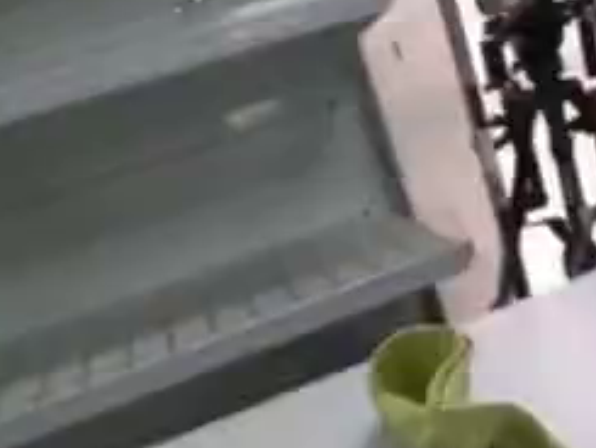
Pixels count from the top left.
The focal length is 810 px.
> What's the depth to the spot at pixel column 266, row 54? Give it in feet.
4.5 feet
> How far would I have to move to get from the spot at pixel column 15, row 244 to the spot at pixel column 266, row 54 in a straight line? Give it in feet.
1.6 feet
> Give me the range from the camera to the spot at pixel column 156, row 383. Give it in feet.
3.4 feet
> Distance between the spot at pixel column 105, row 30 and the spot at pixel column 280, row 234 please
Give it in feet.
1.4 feet
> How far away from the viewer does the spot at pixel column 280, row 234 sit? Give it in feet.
4.6 feet
